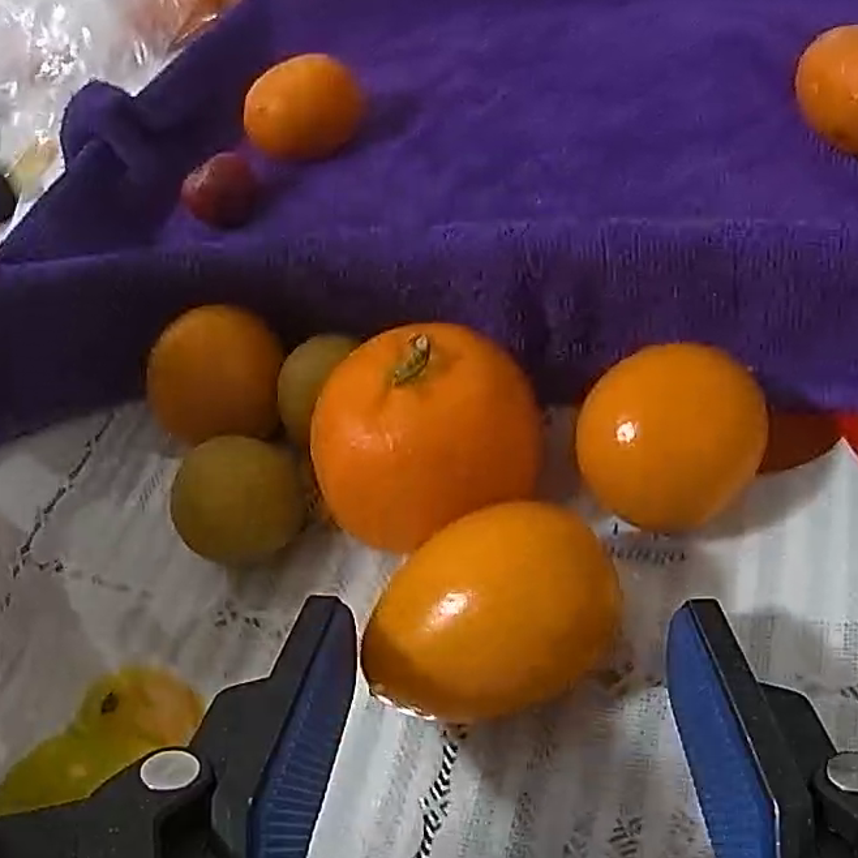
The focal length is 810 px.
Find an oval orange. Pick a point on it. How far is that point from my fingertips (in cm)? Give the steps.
Where the fingertips would meet: at (516, 636), depth ≈ 12.9 cm
Oval orange: at (490, 610), depth ≈ 11.0 cm
Ahead = object depth − fingertip depth = 11.0 − 12.9 = -1.9 cm
Right of the fingertips ≈ -0.4 cm
Down from the fingertips ≈ -0.9 cm
Distance = √(ahead² + right² + down²) = √((-1.9)² + (-0.4)² + (-0.9)²) = 2.1 cm
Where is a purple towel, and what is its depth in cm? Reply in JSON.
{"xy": [625, 127], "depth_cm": 22.0}
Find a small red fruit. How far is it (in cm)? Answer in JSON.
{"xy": [222, 187], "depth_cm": 23.0}
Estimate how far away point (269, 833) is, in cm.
7.1
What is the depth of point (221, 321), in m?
0.167
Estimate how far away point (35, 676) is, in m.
0.152
